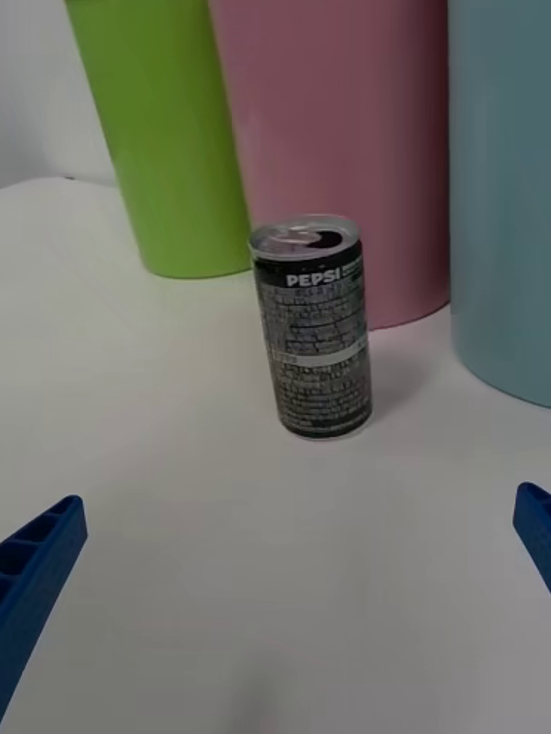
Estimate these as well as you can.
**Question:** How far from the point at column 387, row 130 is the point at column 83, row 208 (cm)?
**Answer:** approx 53.2 centimetres

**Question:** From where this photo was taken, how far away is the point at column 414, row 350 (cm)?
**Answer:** I'd say 36.4 centimetres.

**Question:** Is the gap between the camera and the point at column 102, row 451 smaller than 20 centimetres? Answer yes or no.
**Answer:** no

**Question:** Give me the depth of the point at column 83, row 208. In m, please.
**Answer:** Close to 0.745 metres.

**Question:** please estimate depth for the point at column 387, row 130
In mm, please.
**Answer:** Roughly 317 millimetres from the viewpoint.

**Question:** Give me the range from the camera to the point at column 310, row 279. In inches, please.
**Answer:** Its depth is about 9.9 inches.

